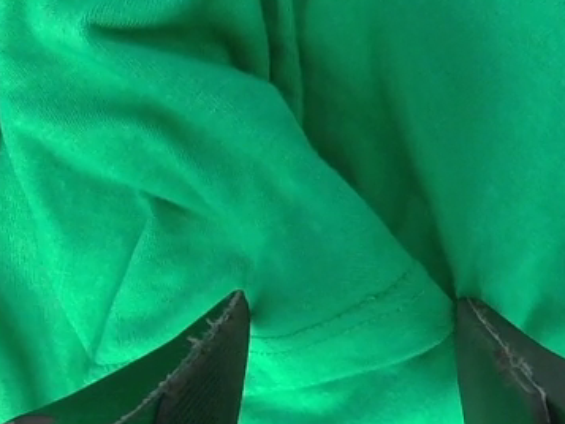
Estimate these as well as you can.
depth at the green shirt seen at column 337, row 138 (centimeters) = 15
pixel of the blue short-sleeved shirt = can't see any blue short-sleeved shirt
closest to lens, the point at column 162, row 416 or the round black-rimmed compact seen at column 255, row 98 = can't see any round black-rimmed compact
